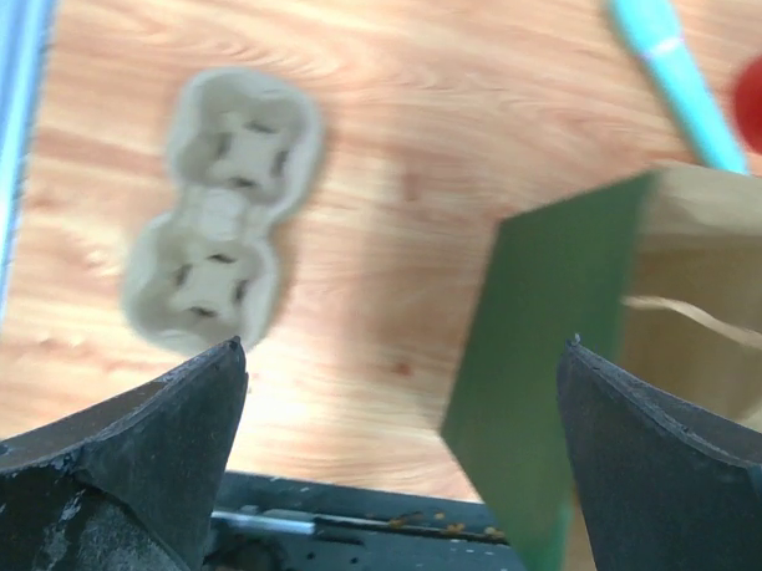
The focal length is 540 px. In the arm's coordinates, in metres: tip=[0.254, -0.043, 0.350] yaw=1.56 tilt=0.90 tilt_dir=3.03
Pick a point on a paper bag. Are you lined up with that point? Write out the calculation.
Paper bag: at (701, 240)
Going straight down, the gripper lands at: (352, 307)
Offset right in the image ≈ 0.191 m
Offset up in the image ≈ 0.048 m
Image right, in the arm's axes = (cos(yaw), sin(yaw)) = (cos(1.56), sin(1.56)) = (0.011, 1.000)
Image up, in the arm's axes = (-sin(yaw), cos(yaw)) = (-1.000, 0.011)
Move = offset right × image right + offset up × image up = 0.191 × (0.011, 1.000) + 0.048 × (-1.000, 0.011) = (-0.046, 0.192) m
New position = tip + move = (0.254, -0.043) + (-0.046, 0.192) = (0.208, 0.149) m
Length of the move = √((-0.046)² + 0.192²) = 0.197 m
Lined up (within 0.02 m)? 0.197 ≥ 0.02, so no
